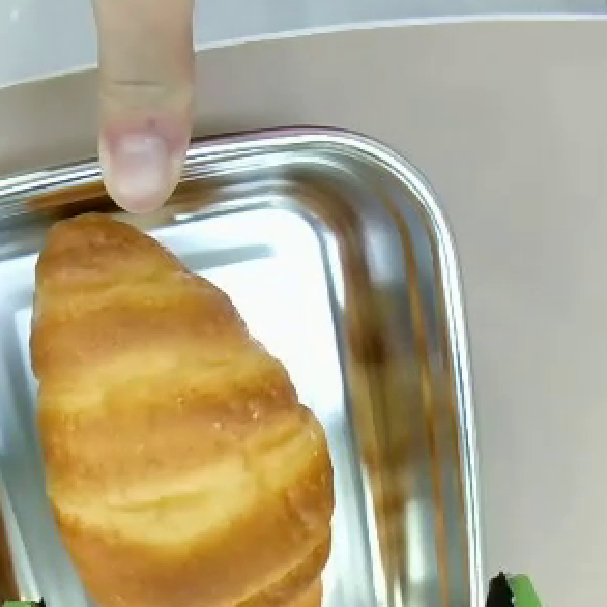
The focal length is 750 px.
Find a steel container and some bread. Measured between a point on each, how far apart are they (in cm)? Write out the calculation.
Steel container: at (419, 400), depth: about 17.0 cm
Bread: at (181, 463), depth: about 15.9 cm
Difference across the image: about 5.6 cm
Depth difference = 17.0 - 15.9 = 1.1 cm
Straight-line distance = sqrt(difference across the image^2 + depth difference^2) = sqrt(5.6^2 + 1.1^2) = 5.7 cm
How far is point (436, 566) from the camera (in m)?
0.179
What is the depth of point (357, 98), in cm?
18.4
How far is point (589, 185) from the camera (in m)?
0.195
